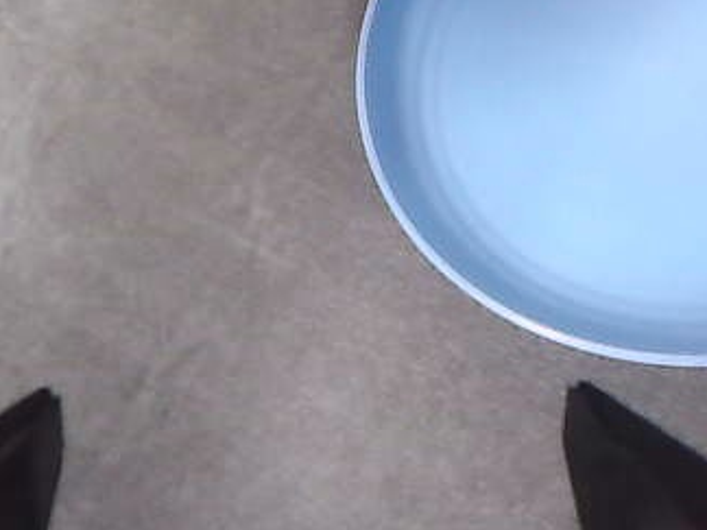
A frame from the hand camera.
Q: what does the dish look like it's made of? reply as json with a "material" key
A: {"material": "plastic or ceramic"}
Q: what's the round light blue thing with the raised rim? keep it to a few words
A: a plate or shallow bowl
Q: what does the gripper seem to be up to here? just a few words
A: maybe reaching for a dish
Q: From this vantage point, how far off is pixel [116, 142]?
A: 38 centimeters
